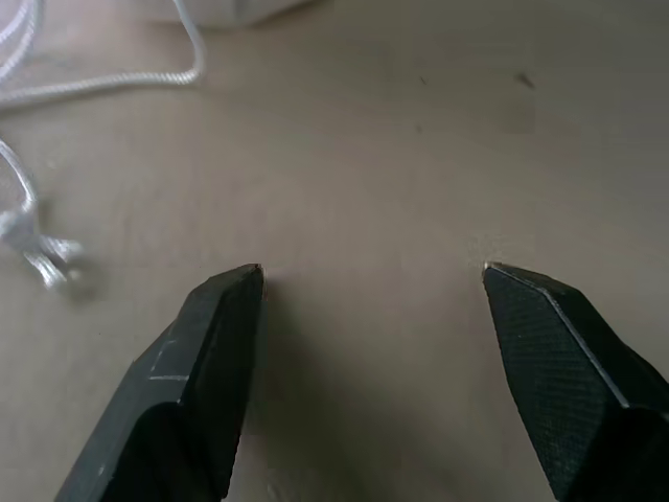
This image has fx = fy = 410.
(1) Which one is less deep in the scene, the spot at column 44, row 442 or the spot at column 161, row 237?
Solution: The spot at column 44, row 442
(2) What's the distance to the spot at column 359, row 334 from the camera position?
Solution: ~9.9 centimeters
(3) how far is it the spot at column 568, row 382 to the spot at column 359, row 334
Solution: ~4.6 centimeters
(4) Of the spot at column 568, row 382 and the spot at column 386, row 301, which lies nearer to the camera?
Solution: The spot at column 568, row 382
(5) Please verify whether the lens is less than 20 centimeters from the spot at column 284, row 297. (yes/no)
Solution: Yes
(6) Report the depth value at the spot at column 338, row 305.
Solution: ~10.3 centimeters
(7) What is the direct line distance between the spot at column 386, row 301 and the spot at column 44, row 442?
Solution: ~7.9 centimeters
